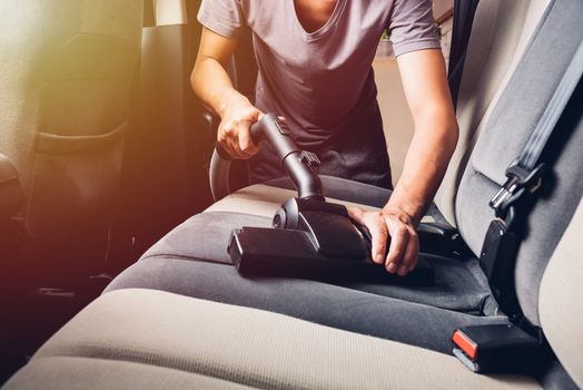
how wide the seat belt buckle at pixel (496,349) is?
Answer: Around 4.1cm, I'd say.
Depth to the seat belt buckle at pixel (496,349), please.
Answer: 68.0cm.
